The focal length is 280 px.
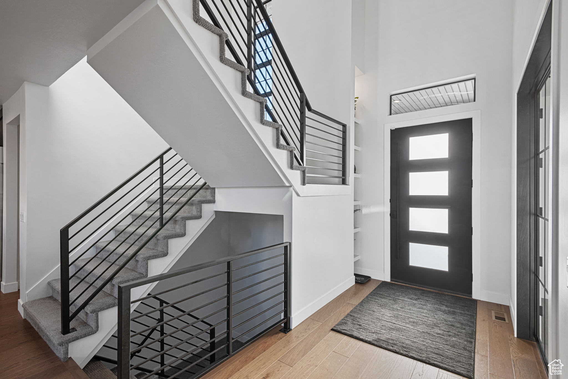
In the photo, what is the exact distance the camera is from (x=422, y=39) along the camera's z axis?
3.73 meters

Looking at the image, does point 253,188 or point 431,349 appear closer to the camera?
point 431,349

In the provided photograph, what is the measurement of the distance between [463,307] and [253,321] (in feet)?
8.83

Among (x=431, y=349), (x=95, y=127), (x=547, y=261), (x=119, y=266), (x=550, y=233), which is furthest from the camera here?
(x=95, y=127)

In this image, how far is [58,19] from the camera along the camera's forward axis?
1940 millimetres

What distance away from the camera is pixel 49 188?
3.18m

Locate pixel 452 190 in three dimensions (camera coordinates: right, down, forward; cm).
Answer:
(210, 1, 351)

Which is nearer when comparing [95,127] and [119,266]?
[119,266]

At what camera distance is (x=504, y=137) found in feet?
10.5

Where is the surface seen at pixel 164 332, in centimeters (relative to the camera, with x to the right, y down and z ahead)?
(-161, 191, 378)

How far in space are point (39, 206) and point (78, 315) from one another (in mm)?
1379

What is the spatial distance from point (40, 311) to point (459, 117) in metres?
4.97

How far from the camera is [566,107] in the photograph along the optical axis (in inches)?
41.3

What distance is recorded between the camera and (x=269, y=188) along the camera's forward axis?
2838mm

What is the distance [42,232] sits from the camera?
310cm

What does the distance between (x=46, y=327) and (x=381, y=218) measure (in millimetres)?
3835

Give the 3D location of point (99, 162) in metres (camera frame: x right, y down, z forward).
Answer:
(-2.39, -0.34, 3.65)

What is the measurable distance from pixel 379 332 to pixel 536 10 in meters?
2.60

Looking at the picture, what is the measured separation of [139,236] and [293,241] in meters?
1.60

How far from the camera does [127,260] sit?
8.36 ft

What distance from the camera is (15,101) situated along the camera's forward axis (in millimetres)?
3268

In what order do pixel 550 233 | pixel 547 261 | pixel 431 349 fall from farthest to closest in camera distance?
pixel 431 349, pixel 547 261, pixel 550 233

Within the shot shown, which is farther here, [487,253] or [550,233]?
[487,253]
